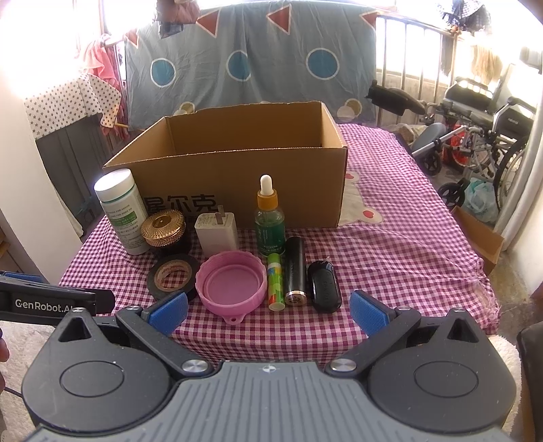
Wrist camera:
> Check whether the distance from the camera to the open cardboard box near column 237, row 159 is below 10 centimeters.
no
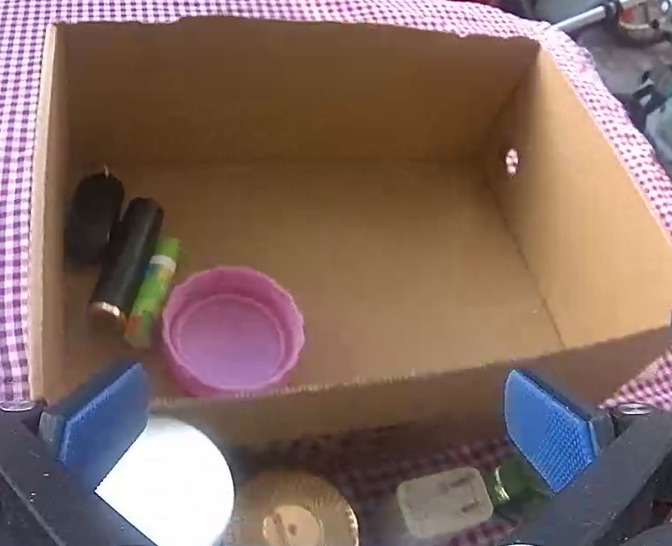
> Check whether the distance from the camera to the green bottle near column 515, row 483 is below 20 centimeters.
no
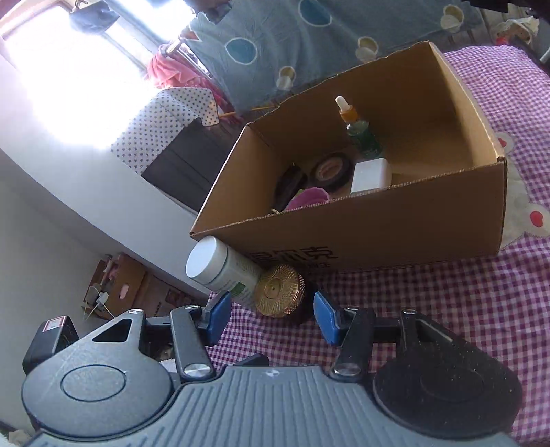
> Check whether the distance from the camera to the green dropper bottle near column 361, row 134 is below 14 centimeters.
no
